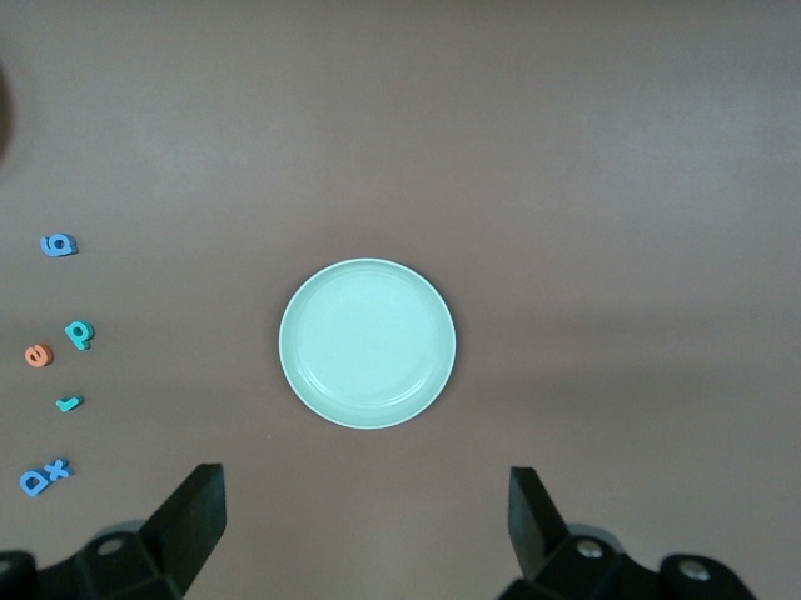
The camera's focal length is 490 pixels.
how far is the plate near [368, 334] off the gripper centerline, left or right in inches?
left by 1.0 inches
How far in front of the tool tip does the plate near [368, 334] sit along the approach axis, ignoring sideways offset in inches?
approx. 15.7 inches
